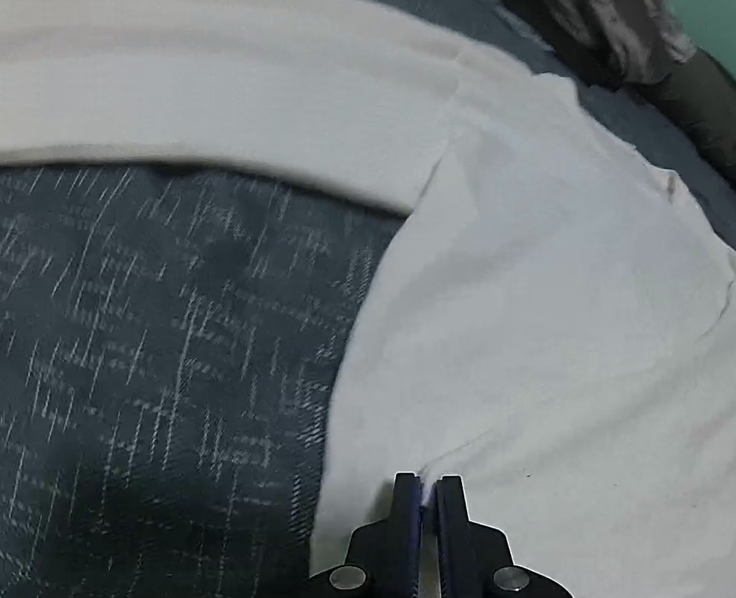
**What depth does the camera see the spot at (x=533, y=258) at, in inches?**
7.7

**the depth at the white shirt at pixel (x=572, y=335), in inches?**
7.2

**is the spot at (x=585, y=128) further away than 20 in from cam
Return a boolean.**
False

**which of the spot at (x=394, y=82) and the spot at (x=139, y=151) does the camera see from farther away**
spot at (x=394, y=82)

**Okay, the spot at (x=230, y=137) versus the spot at (x=701, y=153): which one's closer to the camera?**
spot at (x=230, y=137)

